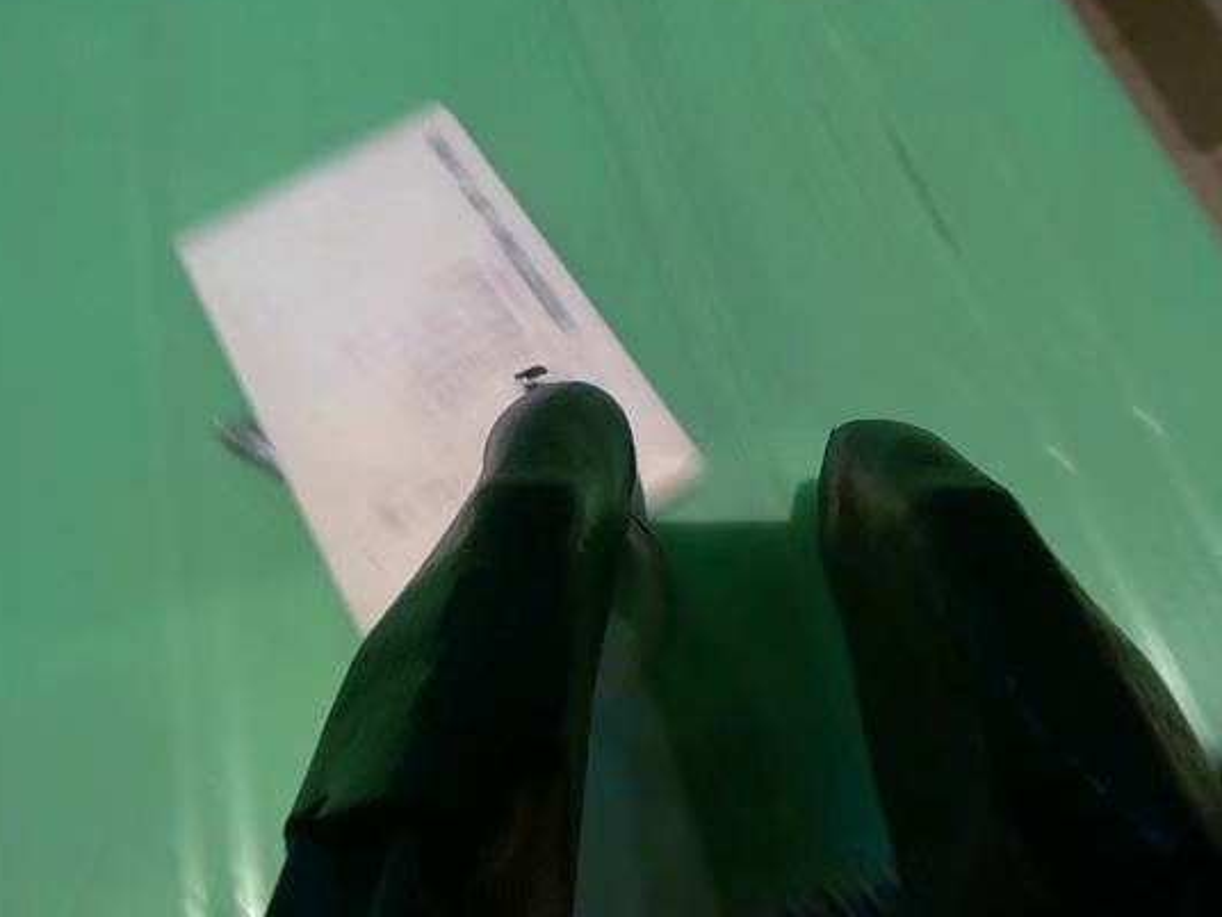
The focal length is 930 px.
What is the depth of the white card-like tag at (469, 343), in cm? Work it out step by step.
Actual span ≈ 5.1 cm
Edge pixels: (272, 442), (578, 289)
Span in the image = √((578 − 272)² + (442 − 289)²) = 342 px
Distance from the camera = focal length × actual span / span in the image = 930 × 5.1 / 342 = 13.9 cm
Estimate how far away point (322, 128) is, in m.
0.178
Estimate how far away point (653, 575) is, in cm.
12.7
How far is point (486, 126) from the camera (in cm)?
17.6
